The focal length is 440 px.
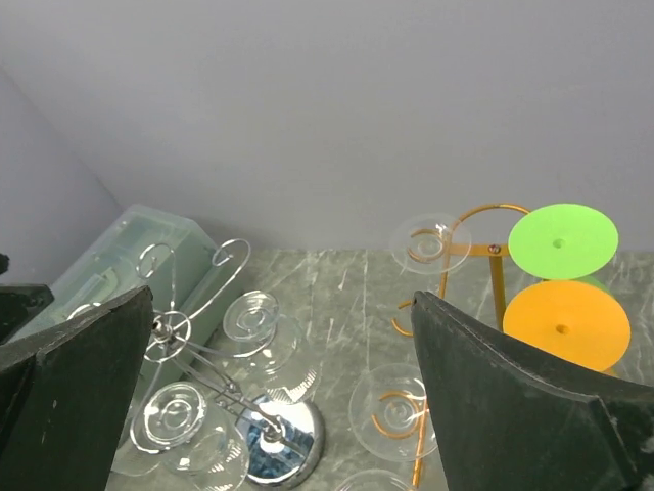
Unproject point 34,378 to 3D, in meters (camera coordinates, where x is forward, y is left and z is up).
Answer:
(0.080, 0.056, -0.025)

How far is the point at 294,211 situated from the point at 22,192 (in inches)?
20.16

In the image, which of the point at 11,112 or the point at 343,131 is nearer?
the point at 343,131

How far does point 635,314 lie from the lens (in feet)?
2.150

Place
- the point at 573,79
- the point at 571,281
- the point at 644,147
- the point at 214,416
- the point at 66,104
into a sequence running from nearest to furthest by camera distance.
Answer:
1. the point at 571,281
2. the point at 214,416
3. the point at 573,79
4. the point at 644,147
5. the point at 66,104

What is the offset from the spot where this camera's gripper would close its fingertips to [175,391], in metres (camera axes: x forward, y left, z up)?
(0.229, 0.116, -0.109)

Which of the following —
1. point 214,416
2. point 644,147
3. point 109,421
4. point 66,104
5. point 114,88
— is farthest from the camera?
point 66,104

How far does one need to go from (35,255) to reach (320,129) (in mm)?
597

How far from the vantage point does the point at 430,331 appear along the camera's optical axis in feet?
0.427

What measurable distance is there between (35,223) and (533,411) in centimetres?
94.8

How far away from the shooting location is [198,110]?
28.51 inches

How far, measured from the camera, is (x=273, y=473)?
0.627m

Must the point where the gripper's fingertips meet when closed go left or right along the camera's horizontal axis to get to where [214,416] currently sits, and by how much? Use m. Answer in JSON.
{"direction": "left", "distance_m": 0.083}

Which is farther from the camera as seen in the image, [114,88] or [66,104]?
[66,104]

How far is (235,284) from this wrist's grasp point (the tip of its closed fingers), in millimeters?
734

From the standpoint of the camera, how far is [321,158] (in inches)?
29.03

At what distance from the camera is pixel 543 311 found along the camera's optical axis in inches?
12.91

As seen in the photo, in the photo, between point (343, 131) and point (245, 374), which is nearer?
point (343, 131)

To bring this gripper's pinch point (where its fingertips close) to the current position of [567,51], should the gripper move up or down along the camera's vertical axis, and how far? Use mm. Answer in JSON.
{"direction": "up", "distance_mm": 239}

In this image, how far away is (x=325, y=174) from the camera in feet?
2.498

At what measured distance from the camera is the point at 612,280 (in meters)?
0.699

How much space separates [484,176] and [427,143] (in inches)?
4.01

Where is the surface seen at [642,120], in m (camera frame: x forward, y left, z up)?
(0.561, -0.383, 0.152)

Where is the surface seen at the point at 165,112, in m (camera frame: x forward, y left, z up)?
(0.745, 0.280, 0.230)

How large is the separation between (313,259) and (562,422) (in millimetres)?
835

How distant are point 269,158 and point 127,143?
296mm

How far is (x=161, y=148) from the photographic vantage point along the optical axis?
2.677 feet
